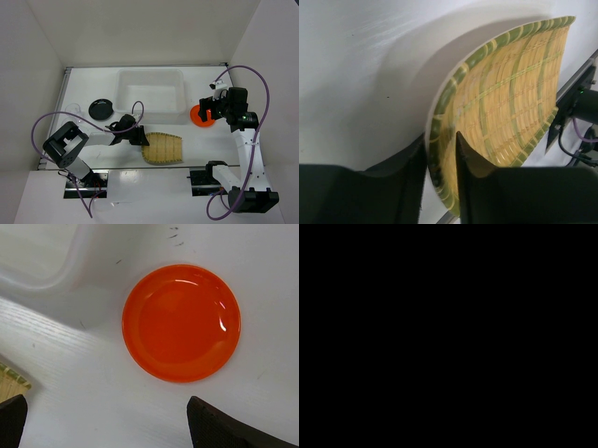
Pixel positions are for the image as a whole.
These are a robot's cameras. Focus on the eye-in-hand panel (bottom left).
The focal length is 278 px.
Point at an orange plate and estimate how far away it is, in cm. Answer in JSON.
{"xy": [181, 322], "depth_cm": 36.2}
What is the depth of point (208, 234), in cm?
36.6
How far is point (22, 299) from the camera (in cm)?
37.4
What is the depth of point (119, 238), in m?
0.369
